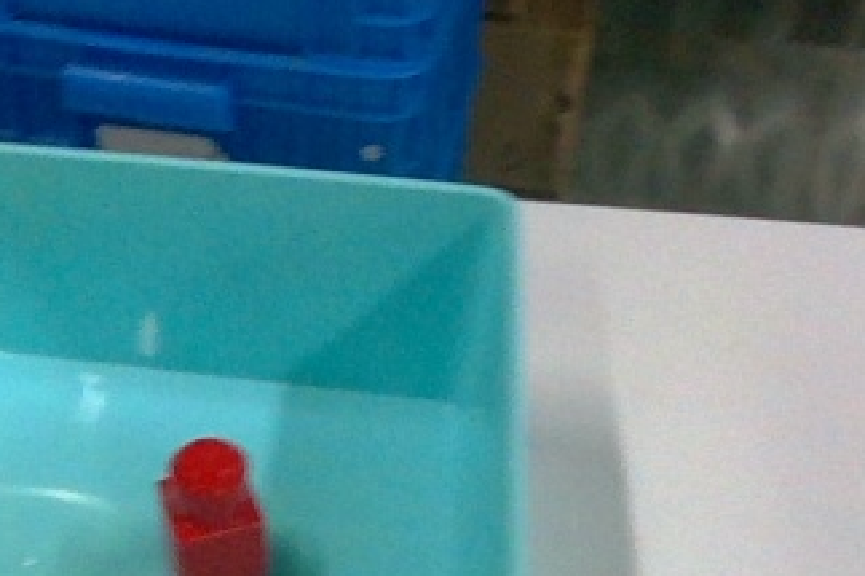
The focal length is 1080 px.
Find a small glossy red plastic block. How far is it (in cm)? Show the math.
Location: (218, 529)
Edge pixels: (170, 531), (262, 513)
Size in pixels = sqrt((262 - 170)**2 + (531 - 513)**2) = 94 px
Actual size ~ 3.1 cm
Depth = focal length * actual size / size in pixels = 1080 * 3.1 / 94 = 35.6 cm
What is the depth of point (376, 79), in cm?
60.2
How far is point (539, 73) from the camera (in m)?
1.015
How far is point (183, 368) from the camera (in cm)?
46.7
